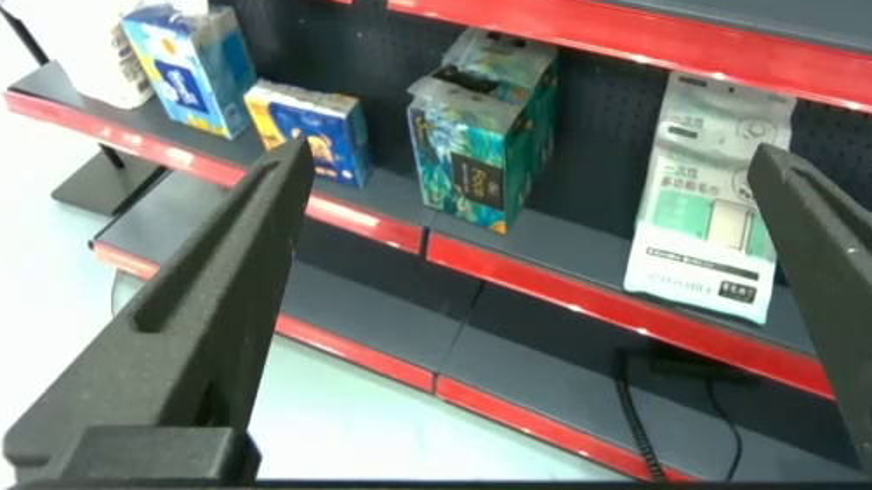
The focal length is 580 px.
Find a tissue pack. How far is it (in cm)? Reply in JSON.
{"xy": [294, 113], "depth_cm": 87.6}
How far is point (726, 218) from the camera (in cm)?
74.1
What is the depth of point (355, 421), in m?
1.292
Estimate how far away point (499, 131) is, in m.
0.700
